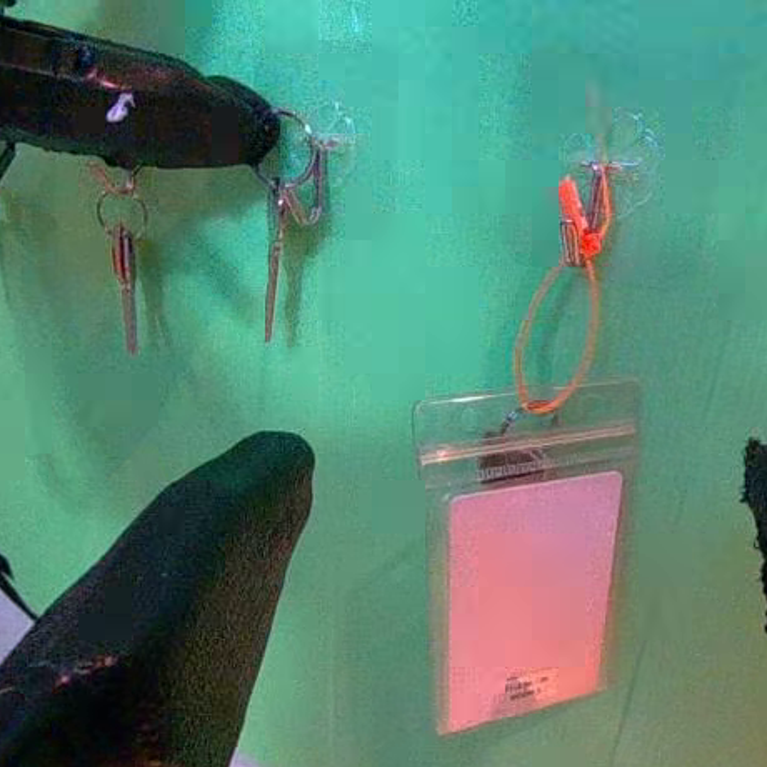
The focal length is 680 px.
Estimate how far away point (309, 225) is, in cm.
20.9
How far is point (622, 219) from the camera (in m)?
0.16
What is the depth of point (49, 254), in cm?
28.0
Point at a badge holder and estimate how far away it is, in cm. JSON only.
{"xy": [524, 487], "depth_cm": 17.3}
